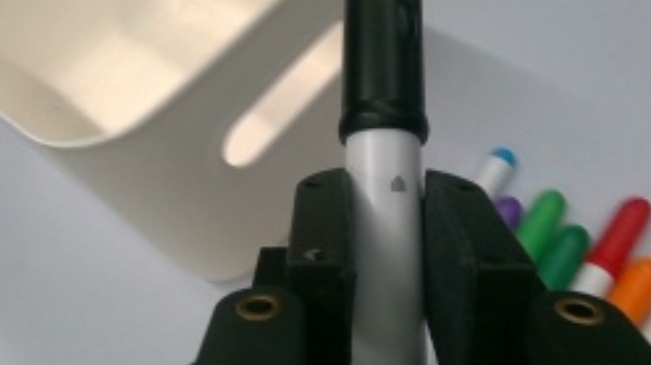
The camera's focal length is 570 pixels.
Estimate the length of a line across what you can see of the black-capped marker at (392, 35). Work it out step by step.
Physical size ≈ 1.5 cm
Edge pixels: (345, 35), (421, 35)
Size in pixels = 421 − 345 = 76 px
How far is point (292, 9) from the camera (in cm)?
21.2
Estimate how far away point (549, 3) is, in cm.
37.9
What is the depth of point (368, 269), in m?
0.091
